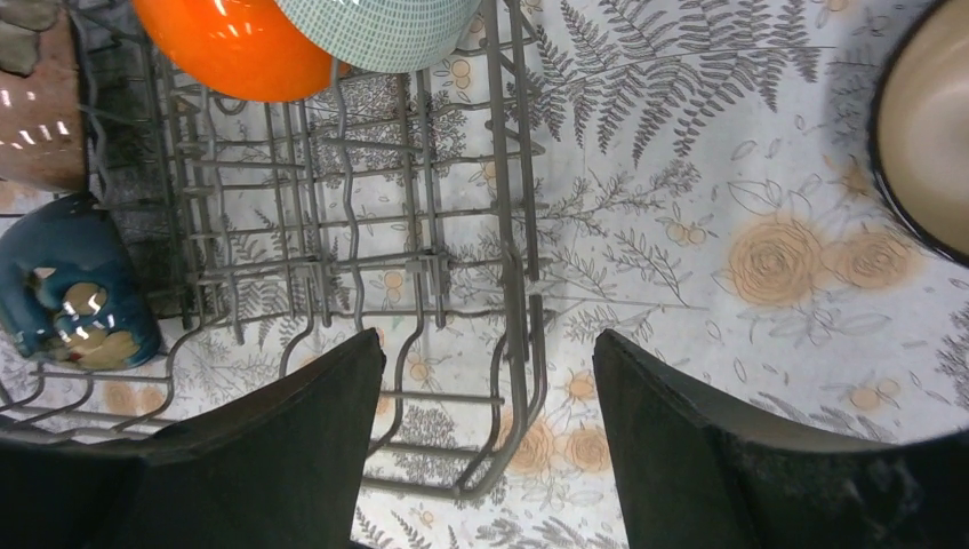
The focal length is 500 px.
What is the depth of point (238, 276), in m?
0.353
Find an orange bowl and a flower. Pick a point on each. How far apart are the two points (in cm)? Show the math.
Orange bowl: pixel (230, 40), depth ≈ 23.7 cm
Flower: pixel (775, 254), depth ≈ 24.1 cm
Gap across the image ≈ 28.5 cm
Depth gap = 24.1 - 23.7 = 0.4 cm
Straight-line distance = sqrt(gap across the image^2 + depth gap^2) = sqrt(28.5^2 + 0.4^2) = 28.5 cm
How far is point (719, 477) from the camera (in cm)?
6.5
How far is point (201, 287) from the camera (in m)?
0.365
